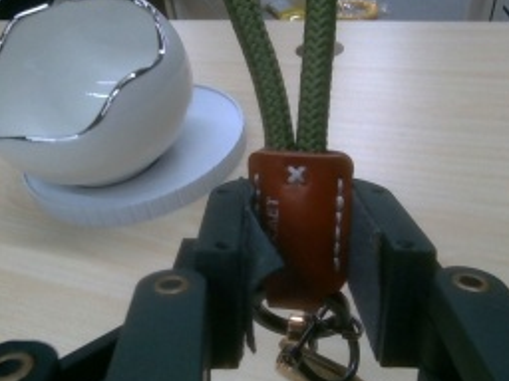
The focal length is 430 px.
the bowl width (real) ... 123 millimeters
the bowl z distance from camera ... 313 millimeters
